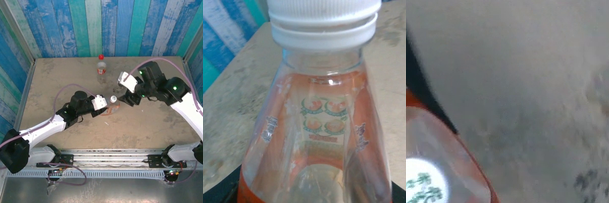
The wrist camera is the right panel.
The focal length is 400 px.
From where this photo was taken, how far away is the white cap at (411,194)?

The distance from the camera to the white cap at (411,194) is 150 millimeters.

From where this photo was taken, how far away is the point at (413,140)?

The distance from the camera to the point at (413,140) is 208 millimeters.

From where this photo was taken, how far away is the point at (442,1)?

The distance from the camera to the point at (442,1) is 505 millimeters.

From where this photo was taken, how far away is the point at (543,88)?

The distance from the camera to the point at (543,88) is 494 millimeters.

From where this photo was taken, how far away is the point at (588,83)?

The distance from the camera to the point at (588,83) is 513 millimeters.

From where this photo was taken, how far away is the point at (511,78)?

The distance from the camera to the point at (511,78) is 487 millimeters.

